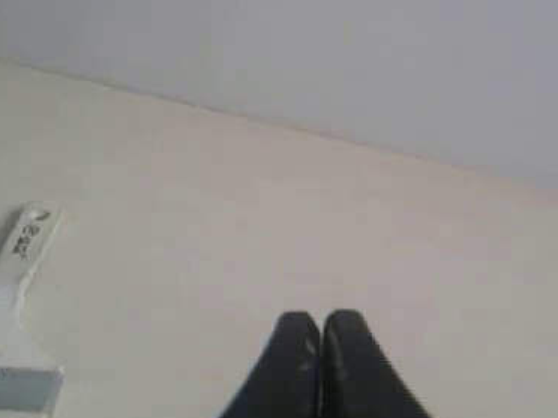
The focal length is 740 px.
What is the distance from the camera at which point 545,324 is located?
49.3cm

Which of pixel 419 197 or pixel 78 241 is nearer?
pixel 78 241

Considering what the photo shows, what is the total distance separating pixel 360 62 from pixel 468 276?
0.226 meters

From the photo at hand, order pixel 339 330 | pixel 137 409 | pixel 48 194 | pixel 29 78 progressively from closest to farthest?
pixel 339 330, pixel 137 409, pixel 48 194, pixel 29 78

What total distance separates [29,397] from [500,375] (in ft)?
0.858

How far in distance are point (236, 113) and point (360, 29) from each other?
14.8 centimetres

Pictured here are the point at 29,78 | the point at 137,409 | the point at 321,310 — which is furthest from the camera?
the point at 29,78

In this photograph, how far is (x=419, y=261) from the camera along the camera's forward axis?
539 millimetres

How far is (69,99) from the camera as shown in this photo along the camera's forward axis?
27.23 inches

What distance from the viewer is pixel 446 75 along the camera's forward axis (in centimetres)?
63.7

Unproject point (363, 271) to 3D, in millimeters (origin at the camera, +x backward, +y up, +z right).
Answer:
(-516, -44, 59)

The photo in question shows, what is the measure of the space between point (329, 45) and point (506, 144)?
0.183 meters

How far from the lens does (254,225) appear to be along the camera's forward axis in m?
0.549

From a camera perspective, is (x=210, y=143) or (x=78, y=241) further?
(x=210, y=143)

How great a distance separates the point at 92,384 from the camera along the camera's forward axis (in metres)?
0.396

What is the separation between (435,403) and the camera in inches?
16.42

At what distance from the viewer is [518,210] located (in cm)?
62.9

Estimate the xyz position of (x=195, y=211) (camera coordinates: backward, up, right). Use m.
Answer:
(-0.554, -0.002, -0.062)

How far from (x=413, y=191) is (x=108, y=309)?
29.3 cm

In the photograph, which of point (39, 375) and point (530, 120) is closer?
point (39, 375)

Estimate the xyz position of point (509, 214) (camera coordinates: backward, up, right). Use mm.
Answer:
(-619, -5, 195)

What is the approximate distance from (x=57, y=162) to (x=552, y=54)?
1.355 ft

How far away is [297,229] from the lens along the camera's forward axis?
1.810 feet
